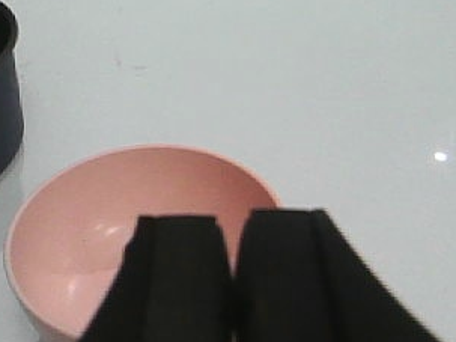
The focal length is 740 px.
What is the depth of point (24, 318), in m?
0.38
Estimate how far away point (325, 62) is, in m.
0.61
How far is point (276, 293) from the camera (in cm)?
9.7
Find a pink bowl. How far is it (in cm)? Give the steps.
Position in the image: (116, 235)
Edge pixels: (11, 284), (247, 170)
Apparent size = sqrt((247 - 11)**2 + (284 - 170)**2) = 262 px
Real size ~ 13.5 cm
Depth = focal length * real size / apparent size = 740 * 13.5 / 262 = 38.1 cm
